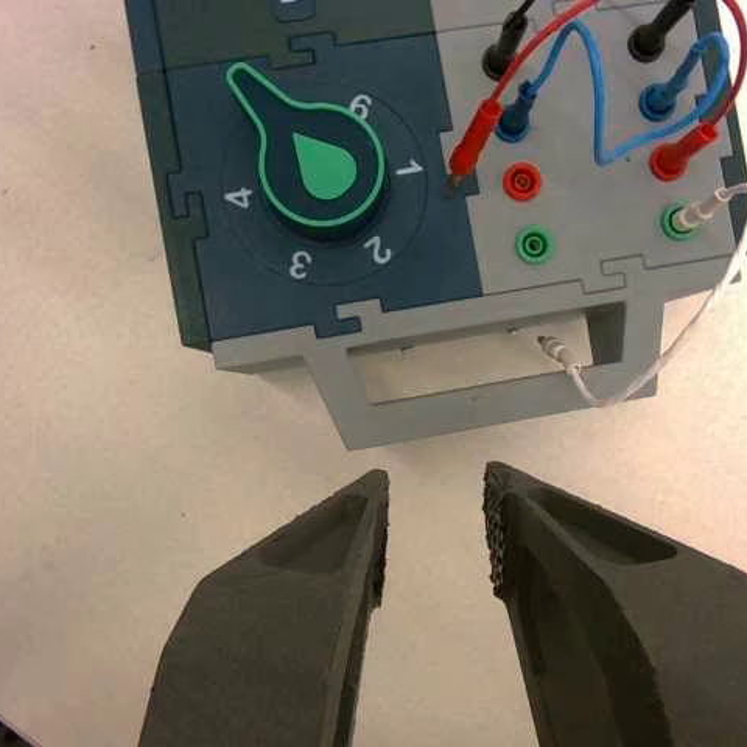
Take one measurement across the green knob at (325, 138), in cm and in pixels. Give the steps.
True size ≈ 3.9 cm
Opposite edges: (257, 160), (370, 124)
Apparent size = √((370 − 257)² + (160 − 124)²) = 119 px
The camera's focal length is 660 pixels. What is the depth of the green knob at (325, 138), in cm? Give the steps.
Depth = focal length × true size ÷ apparent size = 660 × 3.9 ÷ 119 = 21.6 cm
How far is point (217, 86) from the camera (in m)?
0.233
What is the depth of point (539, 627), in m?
0.112
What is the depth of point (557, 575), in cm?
9.4
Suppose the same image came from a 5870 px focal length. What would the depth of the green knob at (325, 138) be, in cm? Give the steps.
Depth = focal length × true size ÷ apparent size = 5870 × 3.9 ÷ 119 = 192.4 cm
